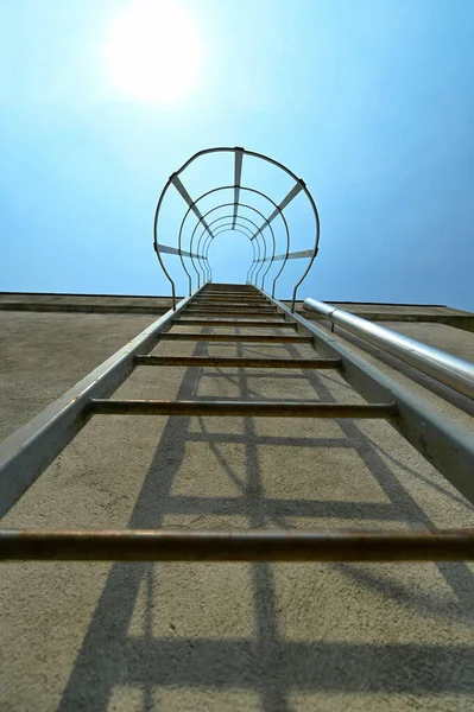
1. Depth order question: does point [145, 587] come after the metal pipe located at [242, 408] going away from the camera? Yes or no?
No
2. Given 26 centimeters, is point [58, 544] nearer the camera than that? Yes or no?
No
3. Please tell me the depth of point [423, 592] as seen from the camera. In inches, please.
18 inches
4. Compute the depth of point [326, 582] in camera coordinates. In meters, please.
0.47 meters
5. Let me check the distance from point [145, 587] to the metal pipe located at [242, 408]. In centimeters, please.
25 centimeters
